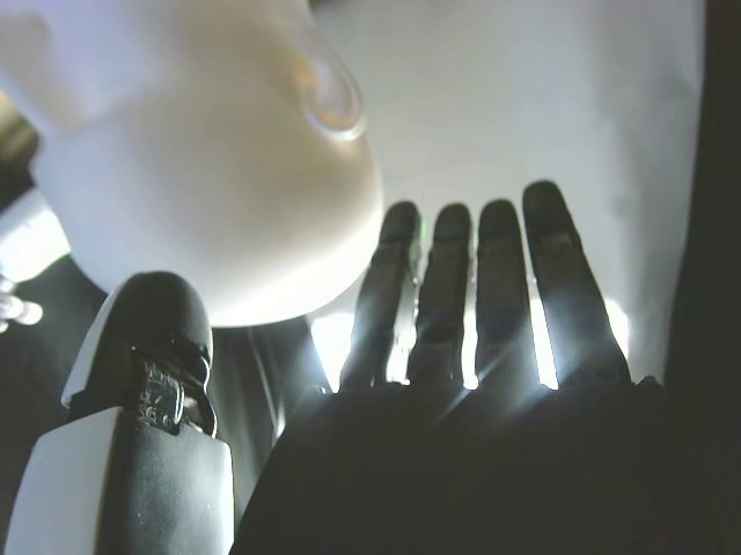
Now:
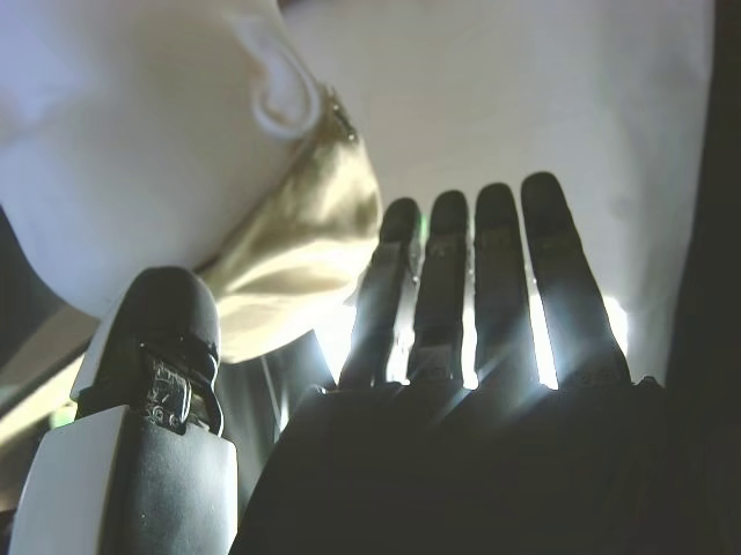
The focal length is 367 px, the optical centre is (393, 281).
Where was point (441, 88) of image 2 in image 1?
[444, 95]
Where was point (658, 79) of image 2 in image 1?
[653, 86]
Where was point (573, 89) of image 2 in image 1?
[573, 96]
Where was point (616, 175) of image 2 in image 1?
[615, 178]
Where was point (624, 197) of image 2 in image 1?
[623, 200]
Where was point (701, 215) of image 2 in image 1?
[696, 217]
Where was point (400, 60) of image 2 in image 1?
[403, 68]
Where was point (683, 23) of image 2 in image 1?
[676, 34]
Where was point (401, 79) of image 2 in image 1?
[404, 86]
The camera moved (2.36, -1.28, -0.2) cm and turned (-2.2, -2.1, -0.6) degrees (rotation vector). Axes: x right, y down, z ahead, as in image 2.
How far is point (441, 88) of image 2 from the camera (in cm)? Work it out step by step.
Same point in image 1: (444, 95)
Lens distortion: small
Corrected for the turn = (444, 95) rotated by (2.2, 2.1, 0.6) degrees = (461, 76)
Parallax in x = 461 - 441 = 20 px
Pixels from centre = 461 - 393 = 68 px
Depth = (focal length * move right - pixels from centre * move ahead) / parallax = (367 * 2.36 - 68 * (-0.2)) / 20 = (866.12 - (-13.6)) / 20 = 879.72 / 20 = 44.0 cm
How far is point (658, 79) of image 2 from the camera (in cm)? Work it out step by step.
Same point in image 1: (653, 86)
Lens distortion: too large to triangulate
Depth by eye ~ 37.2 cm
